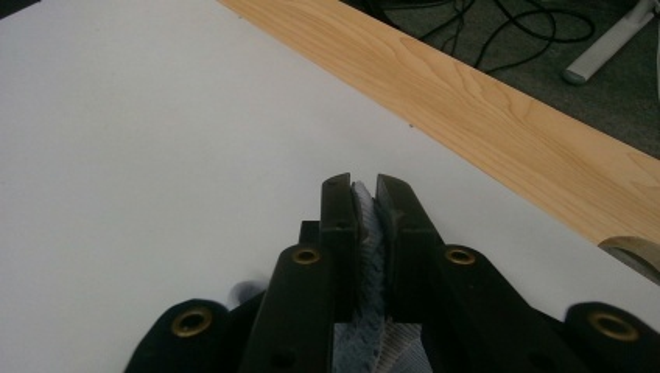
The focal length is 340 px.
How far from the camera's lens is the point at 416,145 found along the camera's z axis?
0.222 meters

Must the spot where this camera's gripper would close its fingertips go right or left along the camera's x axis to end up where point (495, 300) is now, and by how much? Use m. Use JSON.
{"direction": "right", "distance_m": 0.020}

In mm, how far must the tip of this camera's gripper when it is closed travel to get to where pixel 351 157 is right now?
111

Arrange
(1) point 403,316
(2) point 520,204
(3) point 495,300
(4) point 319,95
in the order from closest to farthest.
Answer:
(3) point 495,300 < (1) point 403,316 < (2) point 520,204 < (4) point 319,95

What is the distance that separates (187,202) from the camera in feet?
0.700

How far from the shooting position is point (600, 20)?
1206 mm

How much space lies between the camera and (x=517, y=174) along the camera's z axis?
0.226m

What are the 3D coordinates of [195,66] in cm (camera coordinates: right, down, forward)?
(-11.2, -10.1, 28.3)

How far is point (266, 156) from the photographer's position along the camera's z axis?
22.7 centimetres

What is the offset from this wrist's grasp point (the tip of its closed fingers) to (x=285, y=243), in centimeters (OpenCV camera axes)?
(-3.4, 2.6, 8.1)

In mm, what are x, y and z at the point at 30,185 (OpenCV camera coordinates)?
(-206, 0, 231)

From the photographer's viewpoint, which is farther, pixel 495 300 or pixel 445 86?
pixel 445 86

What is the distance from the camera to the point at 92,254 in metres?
0.200

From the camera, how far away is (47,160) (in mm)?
242

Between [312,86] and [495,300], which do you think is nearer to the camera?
[495,300]

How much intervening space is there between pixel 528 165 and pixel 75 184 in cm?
30.9

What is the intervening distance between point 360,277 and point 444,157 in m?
0.153

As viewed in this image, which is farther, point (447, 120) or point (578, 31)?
point (578, 31)

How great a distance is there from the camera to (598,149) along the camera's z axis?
23.1 cm

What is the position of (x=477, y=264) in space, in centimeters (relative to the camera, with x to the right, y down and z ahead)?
(3.0, 1.6, 6.9)

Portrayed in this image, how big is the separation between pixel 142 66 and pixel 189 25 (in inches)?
2.39

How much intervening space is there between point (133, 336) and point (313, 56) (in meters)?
0.250

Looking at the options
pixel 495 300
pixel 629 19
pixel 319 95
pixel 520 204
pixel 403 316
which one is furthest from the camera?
pixel 629 19

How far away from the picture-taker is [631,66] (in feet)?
3.555

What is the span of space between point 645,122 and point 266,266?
1249 mm

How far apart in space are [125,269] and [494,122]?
10.42 inches

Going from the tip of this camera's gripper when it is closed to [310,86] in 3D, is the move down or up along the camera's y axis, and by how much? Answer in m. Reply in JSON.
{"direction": "up", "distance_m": 0.083}
